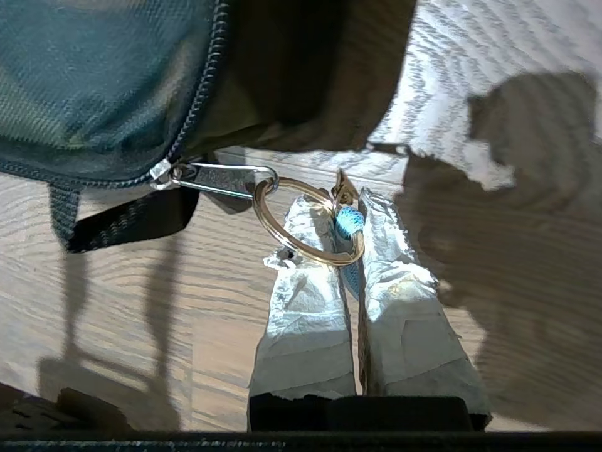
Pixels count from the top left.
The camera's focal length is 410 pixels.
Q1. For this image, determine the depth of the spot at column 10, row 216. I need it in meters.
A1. I'd say 0.363 meters.

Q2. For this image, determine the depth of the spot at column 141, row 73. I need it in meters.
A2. I'd say 0.107 meters.

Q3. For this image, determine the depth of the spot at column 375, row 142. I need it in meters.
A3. I'd say 0.251 meters.

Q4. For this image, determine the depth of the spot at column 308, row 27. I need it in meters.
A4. I'd say 0.221 meters.

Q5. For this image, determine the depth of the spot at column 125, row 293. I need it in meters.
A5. I'd say 0.351 meters.

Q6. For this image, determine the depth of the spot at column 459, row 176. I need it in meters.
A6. I'd say 0.243 meters.

